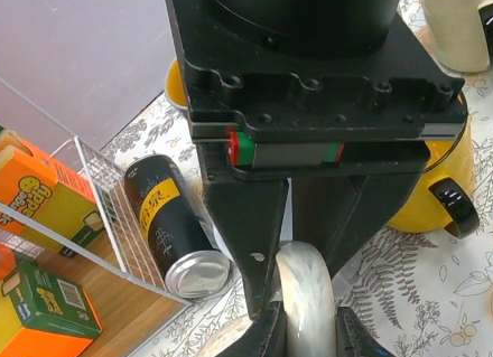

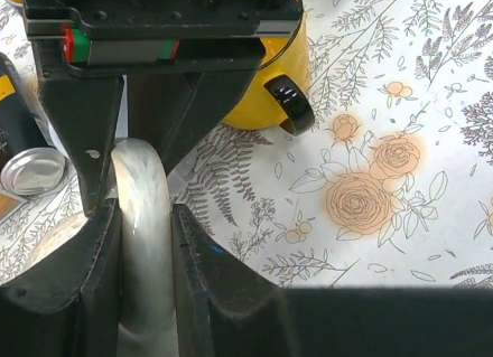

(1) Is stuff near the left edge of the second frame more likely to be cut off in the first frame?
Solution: no
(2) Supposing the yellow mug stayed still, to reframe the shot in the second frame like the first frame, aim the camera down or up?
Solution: up
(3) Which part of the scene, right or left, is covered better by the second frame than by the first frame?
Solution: right
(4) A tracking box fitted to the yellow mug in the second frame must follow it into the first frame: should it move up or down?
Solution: down
